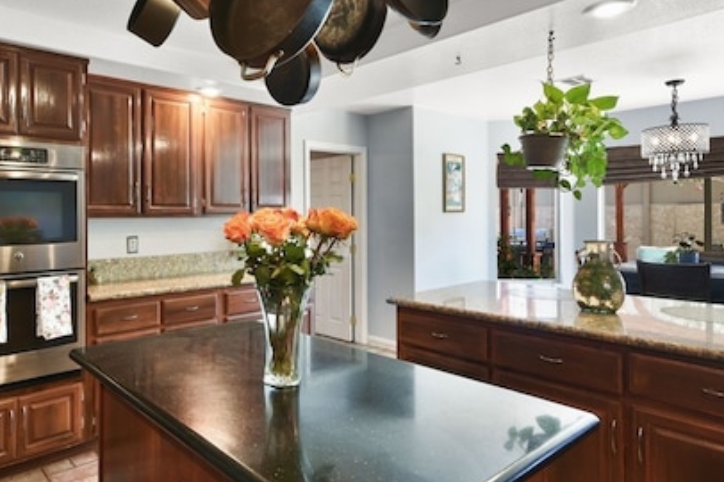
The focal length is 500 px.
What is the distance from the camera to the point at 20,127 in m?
2.49

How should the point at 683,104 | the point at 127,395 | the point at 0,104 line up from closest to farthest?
1. the point at 127,395
2. the point at 0,104
3. the point at 683,104

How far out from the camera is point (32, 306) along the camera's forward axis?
2.56m

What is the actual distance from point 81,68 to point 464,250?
171 inches

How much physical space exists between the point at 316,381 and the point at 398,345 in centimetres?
136

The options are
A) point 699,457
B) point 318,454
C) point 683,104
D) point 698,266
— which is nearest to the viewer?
point 318,454

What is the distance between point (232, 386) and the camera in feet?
4.51

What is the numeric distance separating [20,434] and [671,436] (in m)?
3.01

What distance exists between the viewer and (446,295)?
2841 mm

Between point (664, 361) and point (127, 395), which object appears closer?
point (127, 395)

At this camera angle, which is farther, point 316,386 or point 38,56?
point 38,56

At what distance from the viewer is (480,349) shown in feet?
8.16

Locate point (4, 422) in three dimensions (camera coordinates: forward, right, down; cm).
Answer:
(248, -192, 97)

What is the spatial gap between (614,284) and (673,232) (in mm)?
4701

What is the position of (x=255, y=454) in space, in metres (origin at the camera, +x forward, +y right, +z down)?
(1.01, -0.22, 0.42)

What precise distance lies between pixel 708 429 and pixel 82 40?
3.42m

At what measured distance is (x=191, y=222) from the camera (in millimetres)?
3954

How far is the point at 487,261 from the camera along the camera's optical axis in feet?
20.5

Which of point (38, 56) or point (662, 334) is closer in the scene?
point (662, 334)

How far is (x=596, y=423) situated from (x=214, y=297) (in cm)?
266

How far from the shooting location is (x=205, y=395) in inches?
51.1

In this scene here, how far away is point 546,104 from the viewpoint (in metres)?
2.31

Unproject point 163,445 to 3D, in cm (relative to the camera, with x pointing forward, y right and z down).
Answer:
(127, -52, 53)
